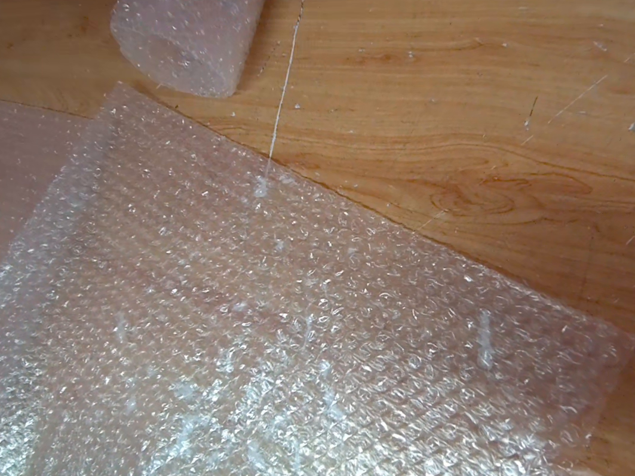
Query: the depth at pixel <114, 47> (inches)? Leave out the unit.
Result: 16.4
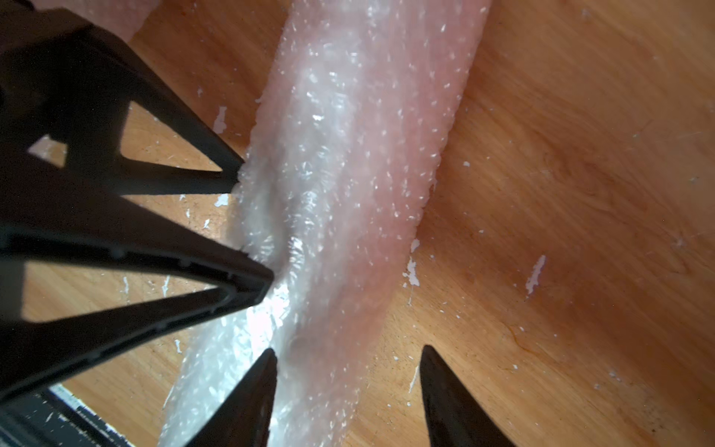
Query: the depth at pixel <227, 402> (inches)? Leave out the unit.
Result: 2.7
